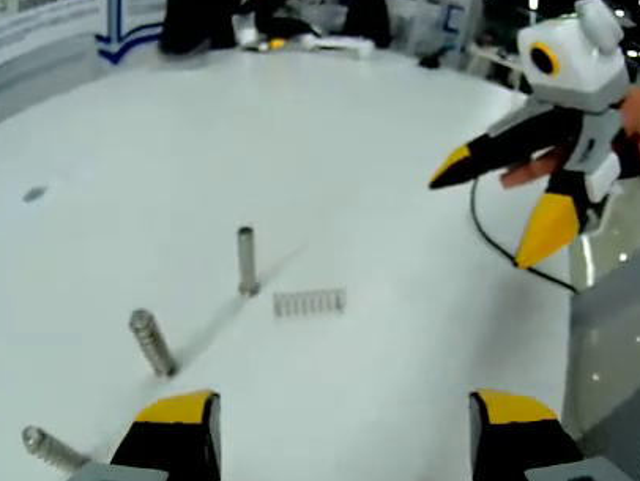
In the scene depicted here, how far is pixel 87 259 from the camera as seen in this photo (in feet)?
0.830

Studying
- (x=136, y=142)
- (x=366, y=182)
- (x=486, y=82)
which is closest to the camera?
(x=366, y=182)

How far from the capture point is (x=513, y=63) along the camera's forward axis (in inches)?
162.82

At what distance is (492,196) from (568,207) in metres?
0.289

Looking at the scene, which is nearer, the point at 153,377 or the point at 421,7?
the point at 153,377

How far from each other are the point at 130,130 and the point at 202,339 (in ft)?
1.390

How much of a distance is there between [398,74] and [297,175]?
0.793 meters

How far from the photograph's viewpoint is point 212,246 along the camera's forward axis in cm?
28.5

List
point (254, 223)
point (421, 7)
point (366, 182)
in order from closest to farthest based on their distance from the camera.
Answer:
point (254, 223), point (366, 182), point (421, 7)

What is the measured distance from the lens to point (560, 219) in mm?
145

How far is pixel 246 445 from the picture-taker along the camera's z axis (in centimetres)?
16.3

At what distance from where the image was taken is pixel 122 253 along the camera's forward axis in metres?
0.265

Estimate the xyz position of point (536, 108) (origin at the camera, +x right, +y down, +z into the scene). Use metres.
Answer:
(0.171, -0.106, 0.211)

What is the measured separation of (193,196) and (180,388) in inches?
8.45

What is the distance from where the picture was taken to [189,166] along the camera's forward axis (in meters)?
0.388

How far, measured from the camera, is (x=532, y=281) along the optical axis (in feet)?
0.946

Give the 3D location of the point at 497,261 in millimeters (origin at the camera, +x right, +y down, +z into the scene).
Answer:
(180, 21, 307)

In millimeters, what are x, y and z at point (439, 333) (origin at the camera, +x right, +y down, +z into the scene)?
(90, 71, 237)

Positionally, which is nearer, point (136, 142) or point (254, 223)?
point (254, 223)

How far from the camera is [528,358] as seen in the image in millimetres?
218

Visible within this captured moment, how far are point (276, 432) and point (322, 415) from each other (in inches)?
1.18

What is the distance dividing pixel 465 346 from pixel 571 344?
0.389 feet

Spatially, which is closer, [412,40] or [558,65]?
[558,65]
